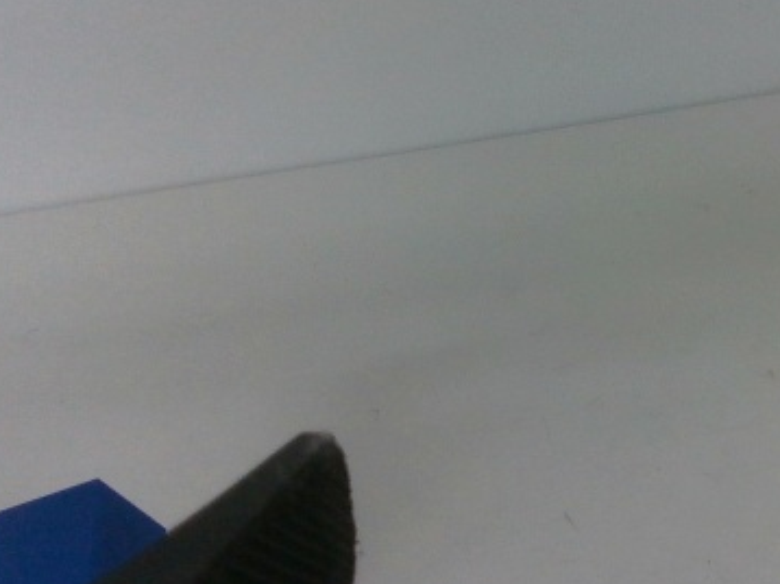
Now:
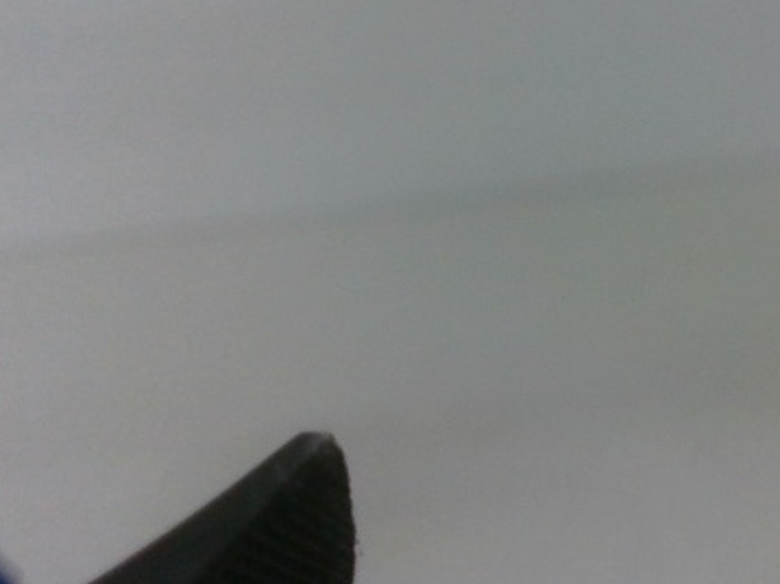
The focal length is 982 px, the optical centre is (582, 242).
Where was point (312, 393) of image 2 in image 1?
[397, 326]
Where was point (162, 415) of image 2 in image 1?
[258, 353]
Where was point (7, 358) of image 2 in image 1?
[104, 303]
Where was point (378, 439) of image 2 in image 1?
[464, 369]
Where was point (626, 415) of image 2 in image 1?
[701, 337]
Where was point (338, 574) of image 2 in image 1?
on the gripper
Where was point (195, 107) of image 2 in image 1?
[253, 50]
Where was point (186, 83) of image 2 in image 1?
[243, 27]
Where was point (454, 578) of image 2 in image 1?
[550, 502]
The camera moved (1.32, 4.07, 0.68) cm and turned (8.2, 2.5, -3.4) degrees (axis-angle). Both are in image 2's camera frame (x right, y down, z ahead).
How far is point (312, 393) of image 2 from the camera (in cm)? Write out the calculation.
In image 1: (397, 326)
Lens distortion: small
Without the rotation = (397, 326) rotated by (-8.2, -2.5, 3.4) degrees = (338, 459)
Disparity in y = 459 - 393 = 66 px
Pixels from centre = 459 - 242 = 217 px
Depth = (focal length × move down - pixels from centre × move ahead) / disparity = (982 × 4.07 - 217 × 0.68) / 66 = (3996.74 - 147.56) / 66 = 3849.18 / 66 = 58.3 cm
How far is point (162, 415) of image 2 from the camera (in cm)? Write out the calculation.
In image 1: (258, 353)
Lens distortion: small
Without the rotation = (258, 353) rotated by (-8.2, -2.5, 3.4) degrees = (190, 480)
Disparity in y = 480 - 415 = 65 px
Pixels from centre = 480 - 242 = 238 px
Depth = (focal length × move down - pixels from centre × move ahead) / disparity = (982 × 4.07 - 238 × 0.68) / 65 = (3996.74 - 161.84) / 65 = 3834.9 / 65 = 59.0 cm
